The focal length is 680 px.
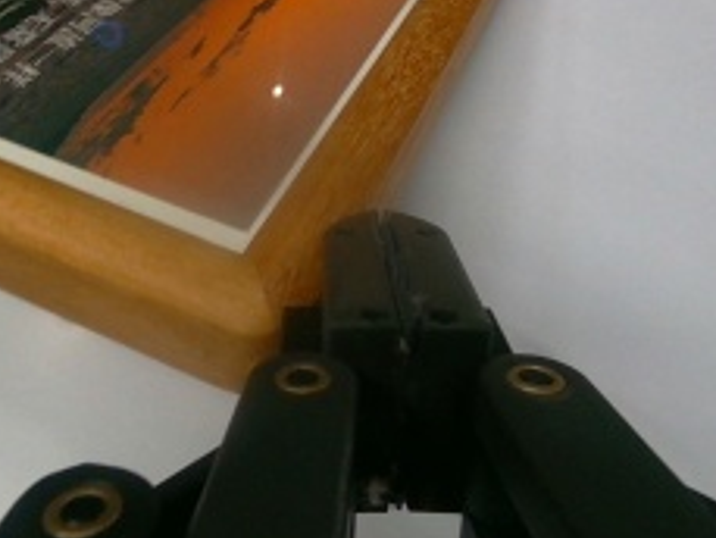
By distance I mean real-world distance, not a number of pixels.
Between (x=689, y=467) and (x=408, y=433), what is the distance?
0.308ft

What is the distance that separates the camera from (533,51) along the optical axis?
195mm

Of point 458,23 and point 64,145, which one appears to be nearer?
point 64,145

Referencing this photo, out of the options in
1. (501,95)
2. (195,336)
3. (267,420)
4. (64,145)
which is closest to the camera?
(267,420)

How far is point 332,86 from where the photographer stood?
0.146 meters

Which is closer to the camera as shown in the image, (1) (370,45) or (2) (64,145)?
(2) (64,145)

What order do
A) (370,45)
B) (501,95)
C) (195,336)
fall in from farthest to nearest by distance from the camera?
(501,95) → (370,45) → (195,336)

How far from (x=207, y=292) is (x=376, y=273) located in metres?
0.023

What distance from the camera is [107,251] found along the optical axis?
0.113 meters

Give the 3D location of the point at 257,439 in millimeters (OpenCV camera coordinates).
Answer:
(-10, 16, 65)

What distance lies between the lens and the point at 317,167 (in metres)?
0.117

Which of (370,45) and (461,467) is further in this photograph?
(370,45)

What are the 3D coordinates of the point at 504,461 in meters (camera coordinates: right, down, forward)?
(0.014, 0.019, 0.068)

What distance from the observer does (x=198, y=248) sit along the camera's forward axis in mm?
98

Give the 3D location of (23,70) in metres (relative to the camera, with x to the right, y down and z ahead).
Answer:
(-0.074, -0.044, 0.143)

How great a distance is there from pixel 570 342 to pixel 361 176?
7.0 centimetres

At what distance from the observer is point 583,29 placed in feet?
0.651

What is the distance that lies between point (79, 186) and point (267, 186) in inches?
1.54

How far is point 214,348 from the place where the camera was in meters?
0.095

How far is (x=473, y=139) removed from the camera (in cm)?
18.3

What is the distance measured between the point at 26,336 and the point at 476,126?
0.414 feet

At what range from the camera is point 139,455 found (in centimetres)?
14.6
